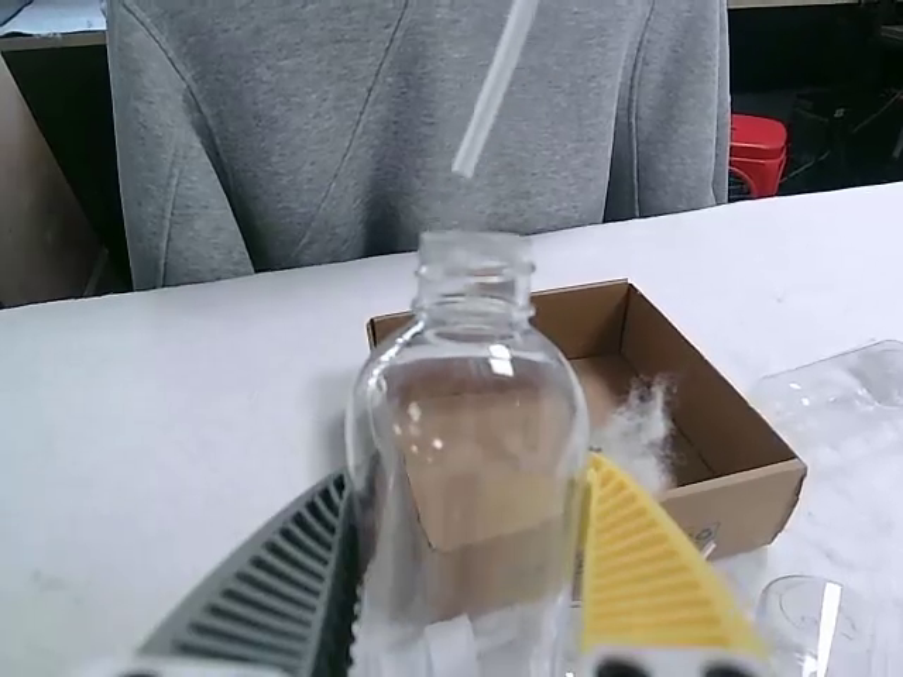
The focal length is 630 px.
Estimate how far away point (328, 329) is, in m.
0.437
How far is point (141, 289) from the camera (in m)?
0.503
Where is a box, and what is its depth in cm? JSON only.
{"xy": [603, 342], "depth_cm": 39.9}
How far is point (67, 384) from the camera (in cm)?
41.0
